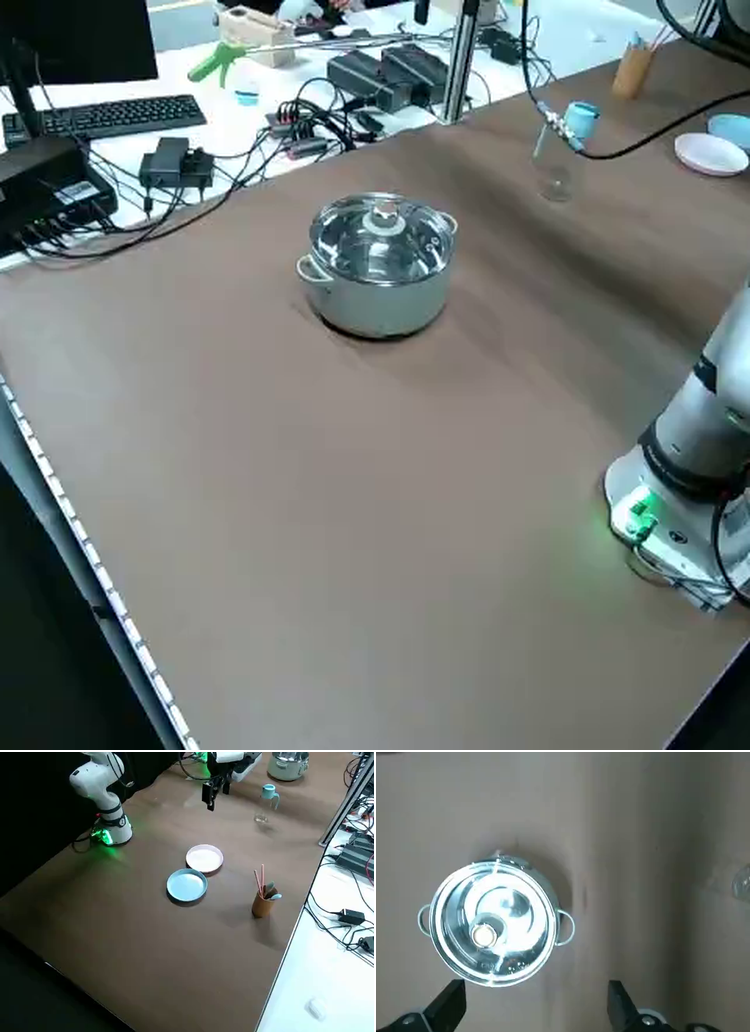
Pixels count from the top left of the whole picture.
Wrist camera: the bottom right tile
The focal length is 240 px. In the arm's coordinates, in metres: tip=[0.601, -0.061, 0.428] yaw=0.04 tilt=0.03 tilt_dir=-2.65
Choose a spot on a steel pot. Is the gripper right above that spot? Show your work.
Steel pot: at (494, 924)
Going straight down, the gripper lands at: (554, 907)
Gap right in the picture ≈ -0.104 m
Gap up in the picture ≈ -0.021 m
Picture right, in the arm's axes = (cos(yaw), sin(yaw)) = (cos(0.04), sin(0.04)) = (0.999, 0.040)
Picture up, in the arm's axes = (-sin(yaw), cos(yaw)) = (-0.040, 0.999)
Move = gap right · picture right + gap up · picture up = -0.104 · (0.999, 0.040) + (-0.021) · (-0.040, 0.999) = (-0.103, -0.025) m
Goal = tip + move = (0.601, -0.061) + (-0.103, -0.025) = (0.498, -0.086) m
Length of the move = √((-0.103)² + (-0.025)²) = 0.106 m
Lined up (within 0.02 m)? 0.106 ≥ 0.02, so no
